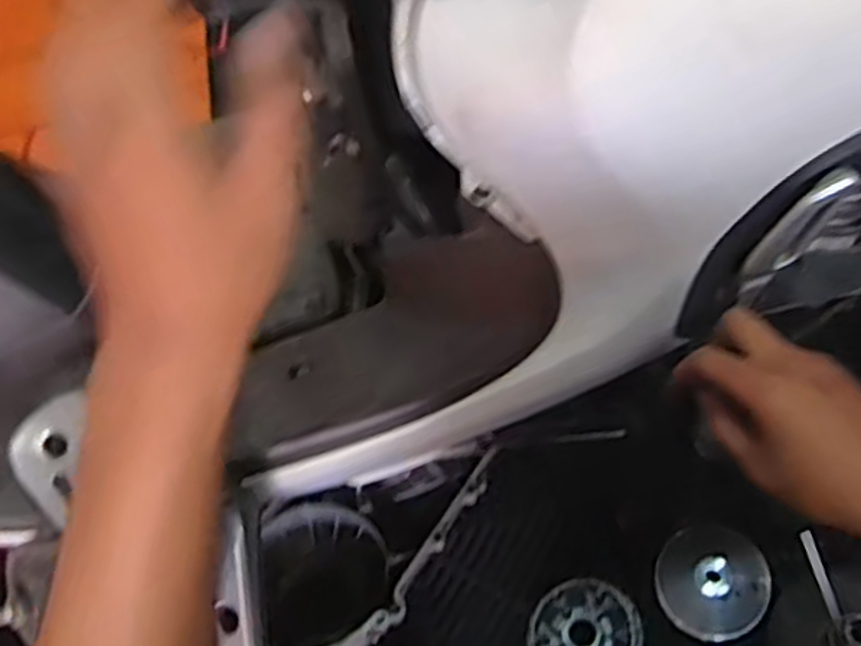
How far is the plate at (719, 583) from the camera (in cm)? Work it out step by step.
Edges: (713, 523), (713, 644)
Actual span ≈ 11.8 cm
Span in pixels = 644 - 523 = 121 px
Focal length ≈ 840 px
Distance from the camera = focal length * actual span / span in pixels = 840 * 11.8 / 121 = 81.9 cm
